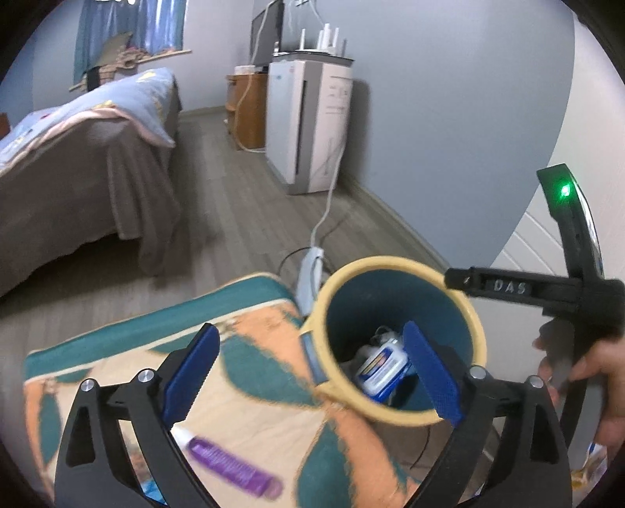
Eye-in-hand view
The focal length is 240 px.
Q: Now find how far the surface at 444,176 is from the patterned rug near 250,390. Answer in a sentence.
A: In the real scene, the patterned rug near 250,390 and the surface at 444,176 are separated by 27.5 inches, point to point.
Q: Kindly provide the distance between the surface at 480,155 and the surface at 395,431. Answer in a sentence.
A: The estimated distance from the surface at 395,431 to the surface at 480,155 is 26.8 inches.
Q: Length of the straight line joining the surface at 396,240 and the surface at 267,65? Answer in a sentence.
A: In the real scene, the surface at 396,240 and the surface at 267,65 are separated by 46.8 inches, point to point.
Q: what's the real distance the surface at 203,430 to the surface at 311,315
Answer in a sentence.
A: The distance separating the surface at 203,430 and the surface at 311,315 is roughly 7.5 inches.
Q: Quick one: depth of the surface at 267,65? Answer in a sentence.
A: The surface at 267,65 sits 40.6 inches from the camera.
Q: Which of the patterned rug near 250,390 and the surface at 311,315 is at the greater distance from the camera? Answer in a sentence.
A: When the patterned rug near 250,390 and the surface at 311,315 are compared by camera distance, the farther is the surface at 311,315.
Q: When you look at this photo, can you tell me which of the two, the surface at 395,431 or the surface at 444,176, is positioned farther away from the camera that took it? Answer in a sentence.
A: In terms of distance to the camera, between the surface at 395,431 and the surface at 444,176 the larger belongs to the surface at 444,176.
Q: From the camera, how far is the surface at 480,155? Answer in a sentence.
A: The distance between the lens and the surface at 480,155 is 18.3 inches.
